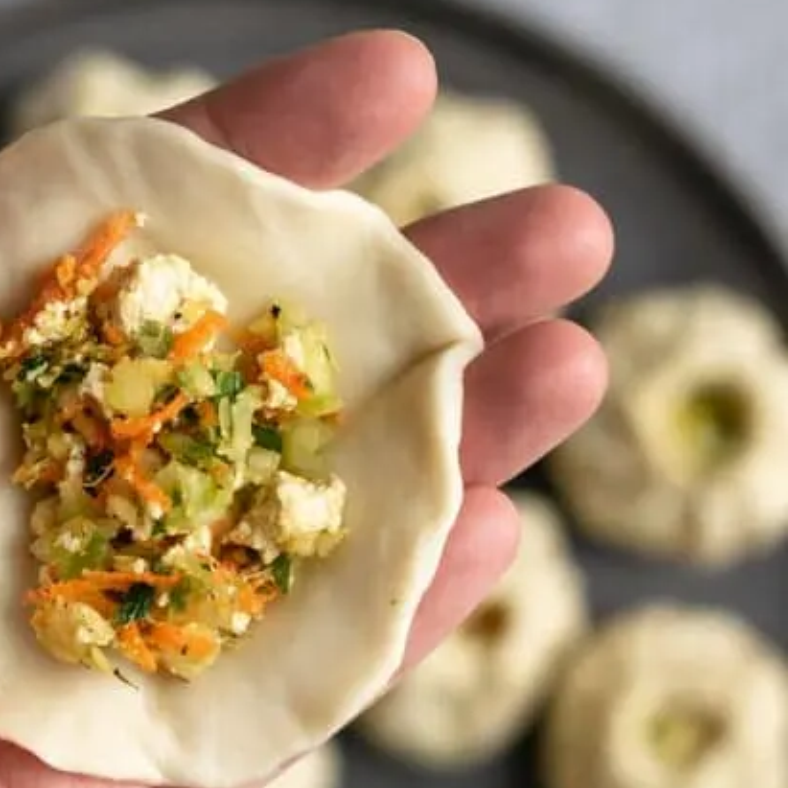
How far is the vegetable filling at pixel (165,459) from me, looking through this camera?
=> Maybe 444 millimetres.
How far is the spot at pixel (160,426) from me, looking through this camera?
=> Maybe 444 millimetres.
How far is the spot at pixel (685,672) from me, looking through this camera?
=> Maybe 585 millimetres.
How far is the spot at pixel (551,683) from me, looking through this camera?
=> Maybe 593 millimetres.
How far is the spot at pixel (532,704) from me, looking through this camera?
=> Maybe 591 millimetres.
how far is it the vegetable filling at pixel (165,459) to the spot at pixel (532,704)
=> Around 168 millimetres.
